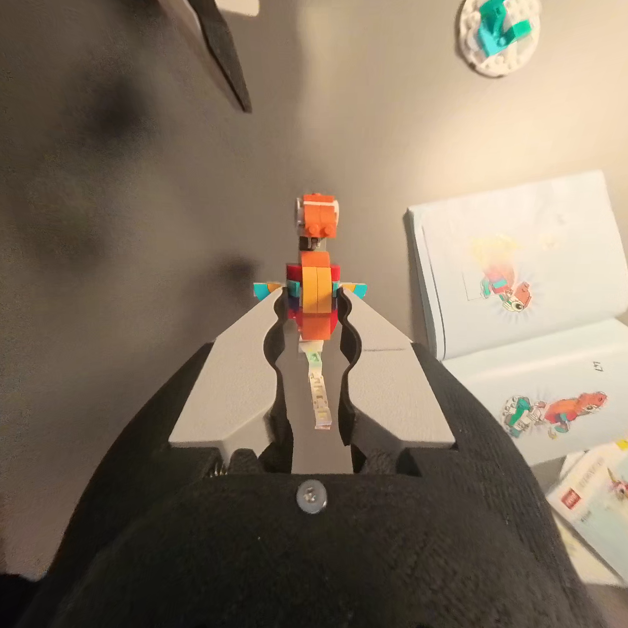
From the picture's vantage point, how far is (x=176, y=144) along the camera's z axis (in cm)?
18.3

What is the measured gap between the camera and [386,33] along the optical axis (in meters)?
0.191

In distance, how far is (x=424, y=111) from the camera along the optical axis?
7.87 inches

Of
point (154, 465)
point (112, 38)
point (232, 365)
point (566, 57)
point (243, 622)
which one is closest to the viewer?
point (243, 622)

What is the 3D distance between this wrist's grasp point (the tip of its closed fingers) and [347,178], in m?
0.103

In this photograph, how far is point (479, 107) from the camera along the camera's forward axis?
0.204 meters

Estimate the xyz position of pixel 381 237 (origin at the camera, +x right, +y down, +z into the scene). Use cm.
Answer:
(5.3, -6.0, 20.6)

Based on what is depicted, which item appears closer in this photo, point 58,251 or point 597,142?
point 58,251

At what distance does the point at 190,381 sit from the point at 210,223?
14.6 cm

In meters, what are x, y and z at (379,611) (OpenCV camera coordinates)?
(0.009, 0.043, 0.038)

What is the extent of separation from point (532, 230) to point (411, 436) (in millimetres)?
236

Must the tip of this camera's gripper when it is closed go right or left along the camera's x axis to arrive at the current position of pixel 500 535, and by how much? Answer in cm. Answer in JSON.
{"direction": "right", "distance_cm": 3.3}

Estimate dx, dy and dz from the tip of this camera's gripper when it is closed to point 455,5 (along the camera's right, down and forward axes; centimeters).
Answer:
(10.4, -21.4, 4.1)

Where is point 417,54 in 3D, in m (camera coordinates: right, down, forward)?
(0.077, -0.192, 0.195)

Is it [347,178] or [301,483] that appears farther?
[347,178]

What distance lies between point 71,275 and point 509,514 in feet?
0.836

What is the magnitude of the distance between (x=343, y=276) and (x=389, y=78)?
14.8 centimetres

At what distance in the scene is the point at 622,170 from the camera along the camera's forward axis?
0.731ft

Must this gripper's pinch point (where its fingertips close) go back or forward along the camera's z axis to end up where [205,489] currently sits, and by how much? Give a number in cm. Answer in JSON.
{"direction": "back", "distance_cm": 10.2}

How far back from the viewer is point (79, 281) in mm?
185

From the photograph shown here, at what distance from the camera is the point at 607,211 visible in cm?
22.1

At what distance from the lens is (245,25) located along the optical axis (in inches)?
7.10

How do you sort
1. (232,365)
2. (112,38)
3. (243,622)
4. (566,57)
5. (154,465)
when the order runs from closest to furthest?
(243,622)
(154,465)
(232,365)
(112,38)
(566,57)

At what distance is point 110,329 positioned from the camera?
7.50 inches

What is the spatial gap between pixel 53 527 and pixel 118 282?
0.193m

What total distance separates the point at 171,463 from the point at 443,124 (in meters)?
0.265

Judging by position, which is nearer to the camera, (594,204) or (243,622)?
(243,622)
